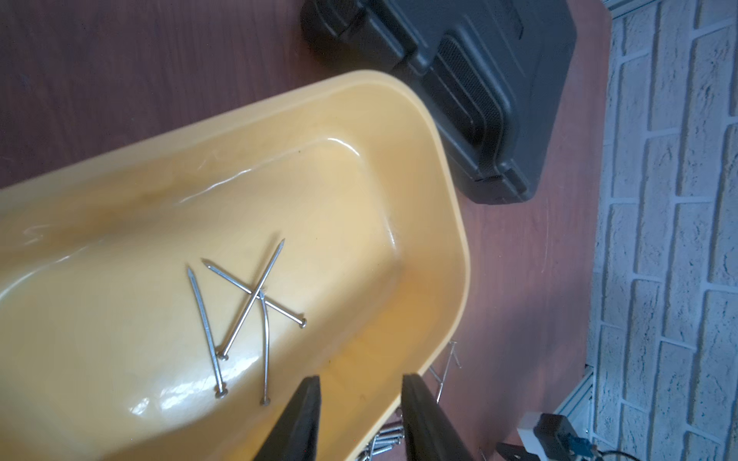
Need the closer of the yellow box @ (x=419, y=200) and the spot at pixel (x=618, y=131) to the camera. The yellow box @ (x=419, y=200).
What's the camera's distance to the spot at pixel (x=324, y=274)? Roughly is fine. 19 cm.
Report the depth value at the spot at pixel (x=283, y=28). Roughly is fine. 16 cm.
Compute the depth of the spot at pixel (x=251, y=228) in camera coordinates. Roughly is fine. 16 cm.
Does the gap between the lens and the spot at pixel (x=341, y=351) exceed 26 cm? No.
Guess how far the spot at pixel (x=187, y=423) is from the lens. Roughly is fine. 15 cm.
what depth is the spot at pixel (x=446, y=277) at
Roughly is fine. 19 cm.
